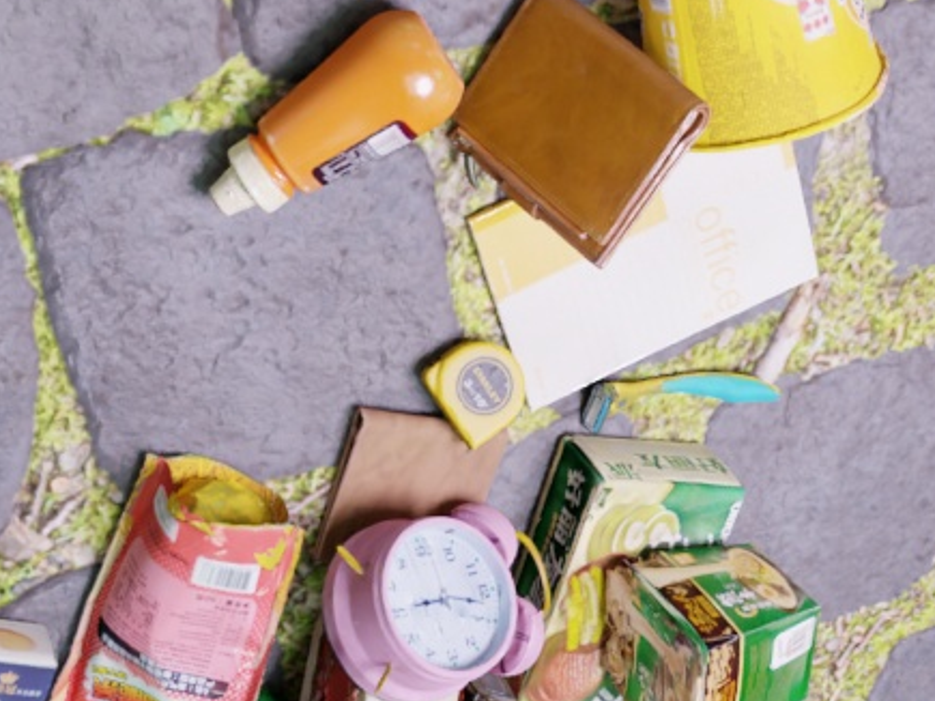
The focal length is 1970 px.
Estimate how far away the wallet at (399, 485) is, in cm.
124.6
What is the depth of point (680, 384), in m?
1.25
